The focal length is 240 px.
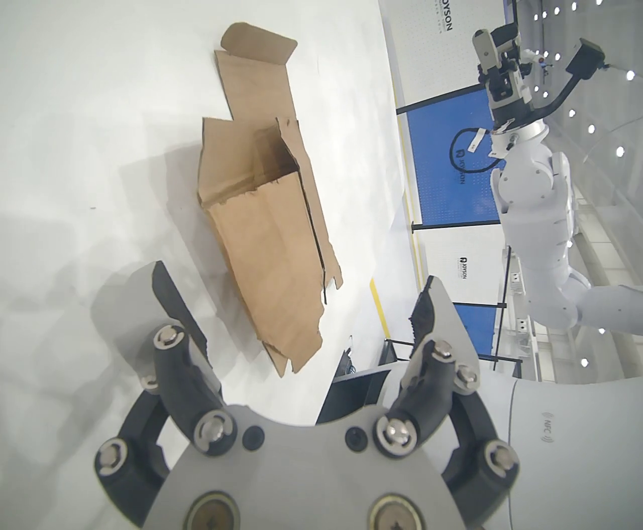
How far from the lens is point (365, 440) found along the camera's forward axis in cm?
5.6

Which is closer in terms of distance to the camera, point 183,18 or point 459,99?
point 183,18

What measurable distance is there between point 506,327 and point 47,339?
5.42 metres

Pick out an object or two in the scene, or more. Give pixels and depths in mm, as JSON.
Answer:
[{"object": "carton", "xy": [266, 216], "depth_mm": 138}]

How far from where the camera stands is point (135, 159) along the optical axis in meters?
0.11

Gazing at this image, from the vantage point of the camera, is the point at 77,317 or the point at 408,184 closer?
the point at 77,317

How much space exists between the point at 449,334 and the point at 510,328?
18.080 feet

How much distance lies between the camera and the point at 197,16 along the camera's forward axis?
128 mm

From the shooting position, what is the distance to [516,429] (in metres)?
0.28

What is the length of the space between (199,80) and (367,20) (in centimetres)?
41.5

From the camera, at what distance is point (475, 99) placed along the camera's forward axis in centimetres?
211.4

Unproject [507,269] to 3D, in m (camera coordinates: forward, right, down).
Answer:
(2.978, 2.569, 0.006)

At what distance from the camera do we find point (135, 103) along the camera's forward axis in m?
0.11

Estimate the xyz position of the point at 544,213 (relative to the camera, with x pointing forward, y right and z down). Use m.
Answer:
(0.386, 0.406, -0.096)

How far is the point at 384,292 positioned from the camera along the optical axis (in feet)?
7.78

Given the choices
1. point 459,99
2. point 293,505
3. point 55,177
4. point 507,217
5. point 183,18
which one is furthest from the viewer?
point 459,99

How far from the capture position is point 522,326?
4.30 m

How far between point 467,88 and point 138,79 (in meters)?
2.99
